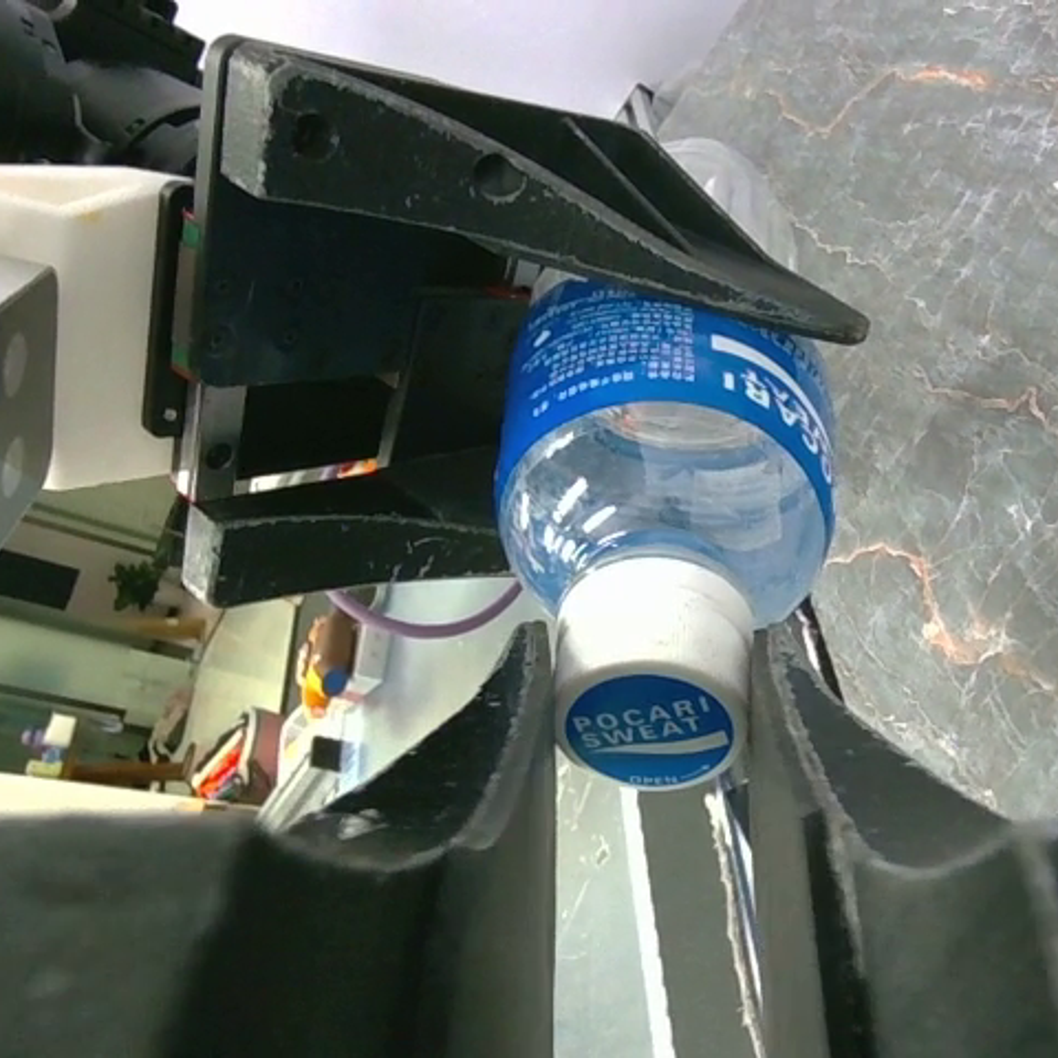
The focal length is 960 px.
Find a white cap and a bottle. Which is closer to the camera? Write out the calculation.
White cap: at (653, 611), depth ≈ 13.4 cm
Bottle: at (666, 428), depth ≈ 16.3 cm
Compare the depths: 13.4 < 16.3
Answer: white cap
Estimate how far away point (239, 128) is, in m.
0.154
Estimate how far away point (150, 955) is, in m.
0.031
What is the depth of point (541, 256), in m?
0.180
